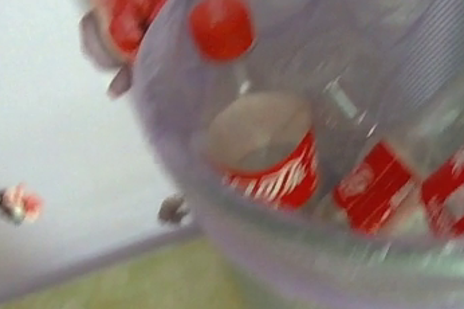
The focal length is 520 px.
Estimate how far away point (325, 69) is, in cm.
33.1
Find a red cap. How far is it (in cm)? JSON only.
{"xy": [219, 19], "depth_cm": 24.0}
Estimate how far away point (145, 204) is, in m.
0.519
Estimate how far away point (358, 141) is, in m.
0.383
